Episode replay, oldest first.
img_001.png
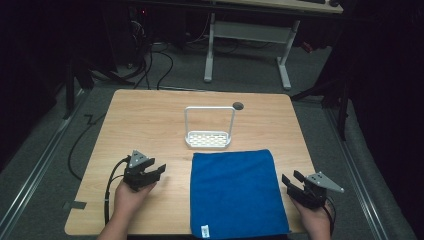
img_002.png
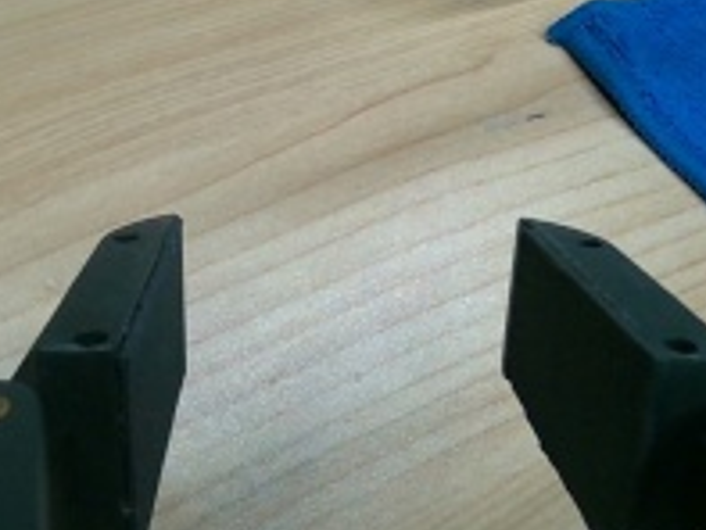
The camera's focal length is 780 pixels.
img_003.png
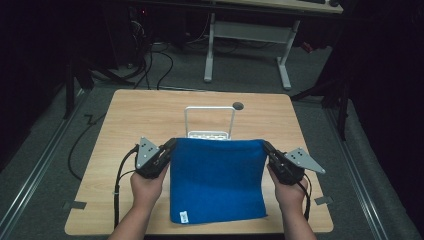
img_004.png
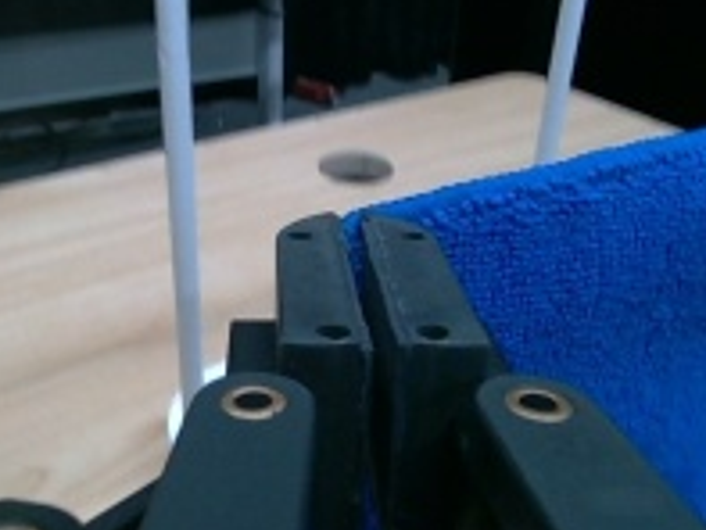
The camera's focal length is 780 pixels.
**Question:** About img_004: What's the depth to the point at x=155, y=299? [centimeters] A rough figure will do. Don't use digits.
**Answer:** Thirty-eight centimetres.

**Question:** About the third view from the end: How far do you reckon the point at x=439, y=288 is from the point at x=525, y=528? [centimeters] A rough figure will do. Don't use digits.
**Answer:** Five centimetres.

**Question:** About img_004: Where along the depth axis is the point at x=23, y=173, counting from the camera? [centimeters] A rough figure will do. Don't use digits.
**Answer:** One hundred eighty-four centimetres.

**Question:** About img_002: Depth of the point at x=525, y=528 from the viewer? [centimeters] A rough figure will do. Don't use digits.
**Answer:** Thirteen centimetres.

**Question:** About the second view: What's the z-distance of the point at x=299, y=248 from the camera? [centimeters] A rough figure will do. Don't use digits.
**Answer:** Sixteen centimetres.

